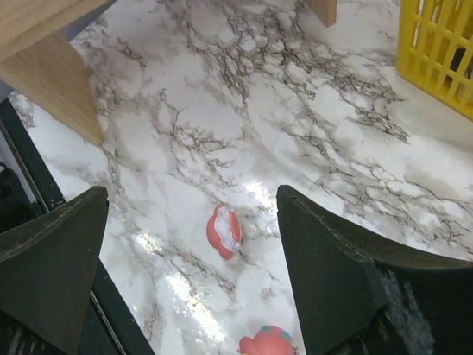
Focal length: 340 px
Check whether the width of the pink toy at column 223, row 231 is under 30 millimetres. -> No.
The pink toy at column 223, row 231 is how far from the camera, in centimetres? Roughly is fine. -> 35
